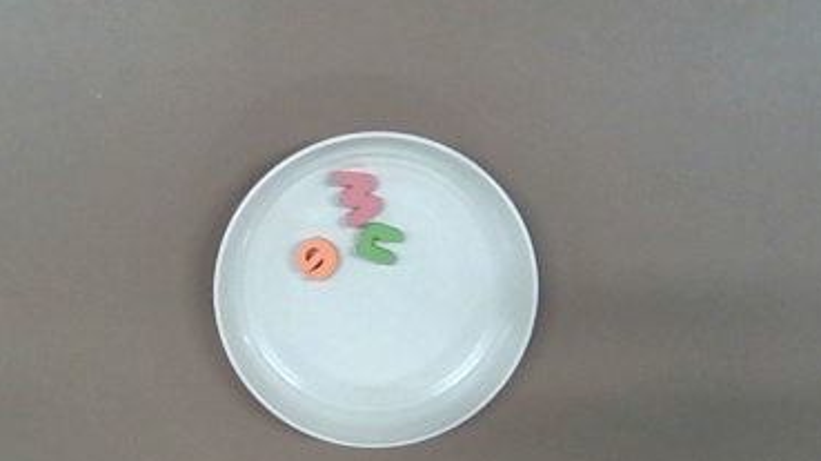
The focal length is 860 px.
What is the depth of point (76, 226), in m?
0.55
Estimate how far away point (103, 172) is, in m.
0.54
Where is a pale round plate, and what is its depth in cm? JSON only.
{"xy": [374, 355], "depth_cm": 55.6}
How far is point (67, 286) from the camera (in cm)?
55.3
